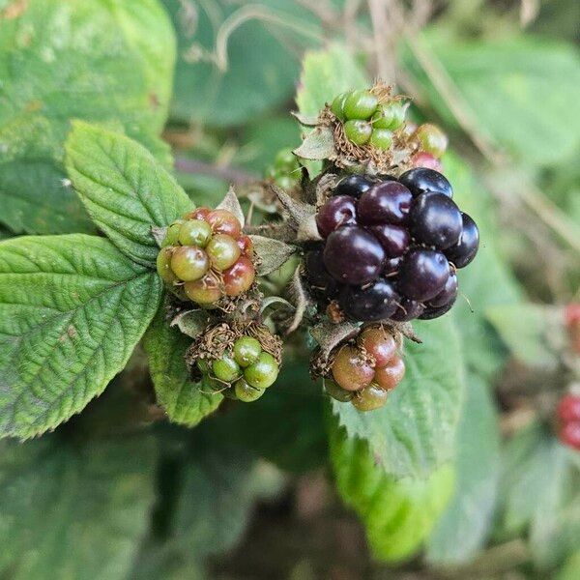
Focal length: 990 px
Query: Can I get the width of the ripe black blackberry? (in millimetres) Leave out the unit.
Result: 19
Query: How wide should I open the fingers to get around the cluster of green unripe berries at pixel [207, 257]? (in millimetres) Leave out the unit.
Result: 11
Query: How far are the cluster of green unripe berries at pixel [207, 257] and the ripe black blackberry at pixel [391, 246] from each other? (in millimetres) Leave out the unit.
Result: 23
